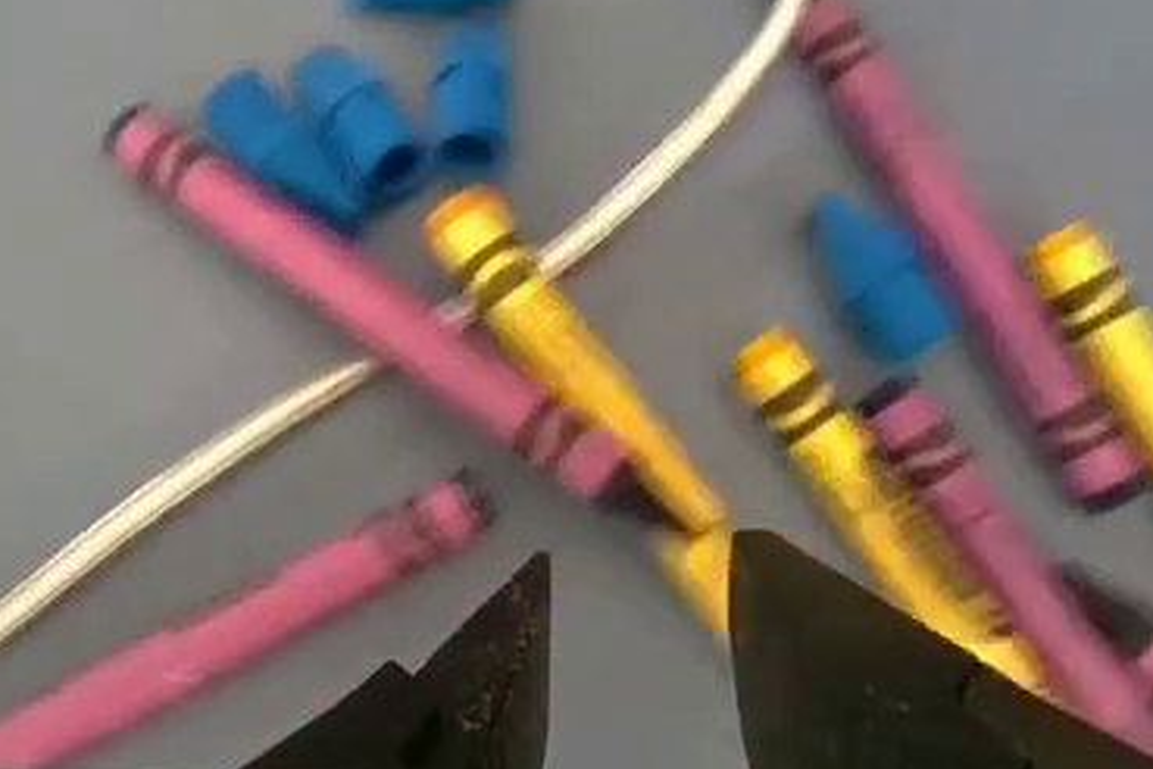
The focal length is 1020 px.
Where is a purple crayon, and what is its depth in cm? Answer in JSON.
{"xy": [154, 148], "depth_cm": 12.8}
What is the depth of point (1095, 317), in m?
0.135
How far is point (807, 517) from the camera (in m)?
0.133
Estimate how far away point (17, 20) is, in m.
0.138
